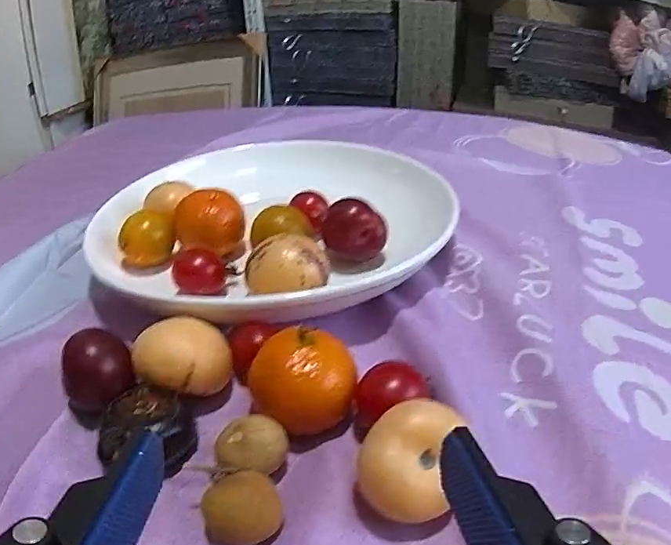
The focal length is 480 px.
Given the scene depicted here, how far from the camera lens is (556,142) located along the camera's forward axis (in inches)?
22.46

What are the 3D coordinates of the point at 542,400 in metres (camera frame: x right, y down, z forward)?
(0.100, 0.059, 0.209)

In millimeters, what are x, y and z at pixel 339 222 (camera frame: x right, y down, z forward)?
(2, -30, 286)

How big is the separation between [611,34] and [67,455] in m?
1.454

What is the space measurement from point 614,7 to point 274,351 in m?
1.477

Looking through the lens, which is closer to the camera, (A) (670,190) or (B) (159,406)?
(B) (159,406)

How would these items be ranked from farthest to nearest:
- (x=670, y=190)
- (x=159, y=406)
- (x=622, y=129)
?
(x=622, y=129) → (x=670, y=190) → (x=159, y=406)

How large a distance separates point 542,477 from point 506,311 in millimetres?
104

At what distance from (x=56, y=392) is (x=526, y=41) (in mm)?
1354

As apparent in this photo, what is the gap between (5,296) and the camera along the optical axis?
0.292 m

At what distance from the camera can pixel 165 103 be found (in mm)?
1439

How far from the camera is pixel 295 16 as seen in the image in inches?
51.95

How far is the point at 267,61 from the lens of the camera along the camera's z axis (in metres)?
1.382

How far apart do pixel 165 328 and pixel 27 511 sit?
0.104m

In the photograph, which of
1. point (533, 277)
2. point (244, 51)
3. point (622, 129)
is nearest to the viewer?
point (533, 277)

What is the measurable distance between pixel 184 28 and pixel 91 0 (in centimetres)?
41.1

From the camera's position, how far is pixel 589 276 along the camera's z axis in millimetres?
301

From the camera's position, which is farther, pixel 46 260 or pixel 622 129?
pixel 622 129

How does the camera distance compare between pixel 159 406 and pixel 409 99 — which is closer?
pixel 159 406

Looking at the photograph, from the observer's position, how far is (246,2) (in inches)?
51.86

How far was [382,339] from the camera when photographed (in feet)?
0.829

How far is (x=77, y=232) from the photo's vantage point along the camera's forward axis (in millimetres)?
354

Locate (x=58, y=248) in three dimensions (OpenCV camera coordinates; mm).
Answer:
(-219, -23, 339)
